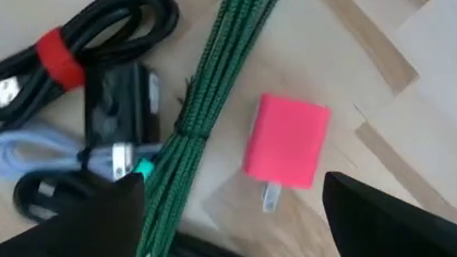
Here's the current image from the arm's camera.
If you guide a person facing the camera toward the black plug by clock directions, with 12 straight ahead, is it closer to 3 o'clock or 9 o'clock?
3 o'clock
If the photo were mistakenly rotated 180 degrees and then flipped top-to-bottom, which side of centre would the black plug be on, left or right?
right
